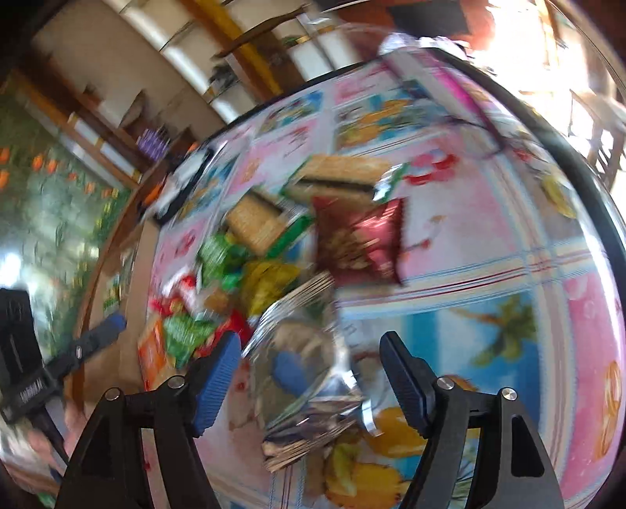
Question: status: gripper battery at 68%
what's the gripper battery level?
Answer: the gripper battery is at 68%.

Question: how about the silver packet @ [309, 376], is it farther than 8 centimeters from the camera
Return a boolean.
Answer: True

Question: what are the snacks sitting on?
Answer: they're on a table with a colourful patterned cover showing things like fruit and a palm tree.

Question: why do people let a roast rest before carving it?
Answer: resting lets the juices settle back into the meat so it stays moist when you cut it.

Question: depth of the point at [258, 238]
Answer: Roughly 19.0 centimeters

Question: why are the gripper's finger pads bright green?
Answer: they're not green, the pads on the gripper's fingers are blue.

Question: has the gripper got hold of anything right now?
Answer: no, its jaws are open and it isn't gripping anything.

